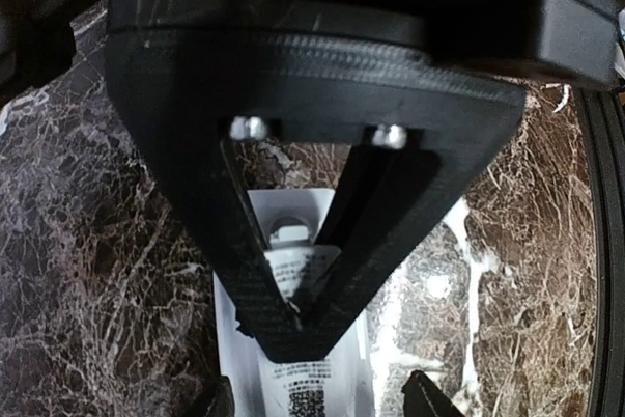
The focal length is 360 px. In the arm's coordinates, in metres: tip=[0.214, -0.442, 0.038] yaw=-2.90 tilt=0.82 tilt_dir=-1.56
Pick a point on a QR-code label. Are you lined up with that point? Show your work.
QR-code label: pixel (306, 404)
Where the gripper would land if lowered vertically: (321, 391)
Offset right in the picture ≈ -0.006 m
Offset up in the picture ≈ -0.004 m
Picture right, in the arm's axes = (cos(yaw), sin(yaw)) = (cos(-2.90), sin(-2.90)) = (-0.971, -0.239)
Picture up, in the arm's axes = (-sin(yaw), cos(yaw)) = (0.239, -0.971)
Move = offset right · picture right + offset up · picture up = -0.006 · (-0.971, -0.239) + (-0.004) · (0.239, -0.971) = (0.005, 0.005) m
Target = tip + move = (0.214, -0.442) + (0.005, 0.005) = (0.219, -0.437) m
Distance to move = √(0.005² + 0.005²) = 0.007 m
Lined up (within 0.02 m)? 0.007 < 0.02, so yes
